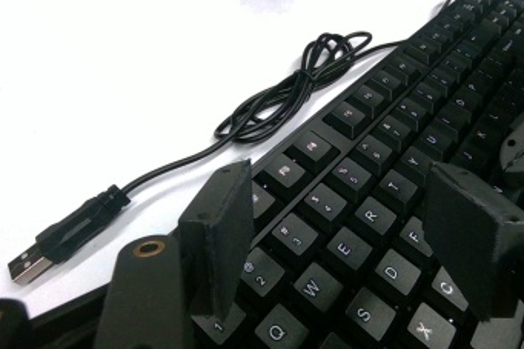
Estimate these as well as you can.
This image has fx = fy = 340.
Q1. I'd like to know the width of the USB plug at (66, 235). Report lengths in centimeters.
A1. 1.3

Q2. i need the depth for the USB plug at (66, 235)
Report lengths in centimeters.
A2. 12.9

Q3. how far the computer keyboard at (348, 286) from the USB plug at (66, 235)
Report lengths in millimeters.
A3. 110

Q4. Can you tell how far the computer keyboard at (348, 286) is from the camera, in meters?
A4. 0.121

